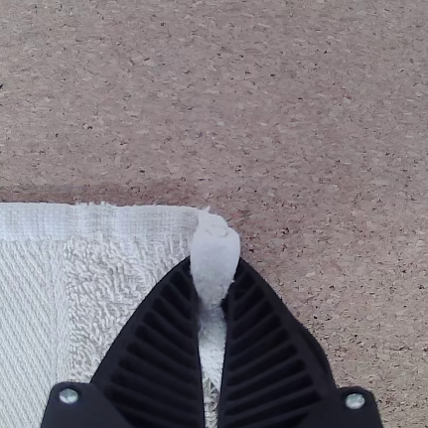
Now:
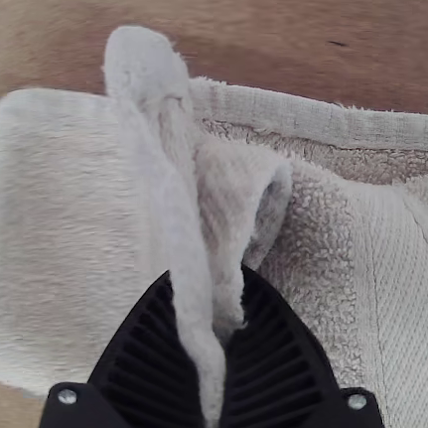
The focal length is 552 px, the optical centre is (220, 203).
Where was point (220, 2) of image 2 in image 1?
out of view
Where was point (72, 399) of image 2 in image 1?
on the gripper
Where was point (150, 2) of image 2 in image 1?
out of view
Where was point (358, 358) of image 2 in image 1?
out of view
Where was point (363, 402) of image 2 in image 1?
on the gripper
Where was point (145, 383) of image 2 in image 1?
on the gripper
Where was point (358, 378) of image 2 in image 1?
out of view
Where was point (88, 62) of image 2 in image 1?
out of view
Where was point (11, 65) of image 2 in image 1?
out of view
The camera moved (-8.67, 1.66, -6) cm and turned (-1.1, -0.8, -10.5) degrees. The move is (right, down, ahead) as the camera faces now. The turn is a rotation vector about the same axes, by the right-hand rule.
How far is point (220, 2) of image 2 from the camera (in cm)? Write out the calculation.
Same point in image 1: out of view, so can't triangulate
Estimated depth ≈ 18.7 cm
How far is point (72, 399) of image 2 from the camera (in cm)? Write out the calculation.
Same point in image 1: it moves with the camera, so can't triangulate
Estimated depth ≈ 9.0 cm
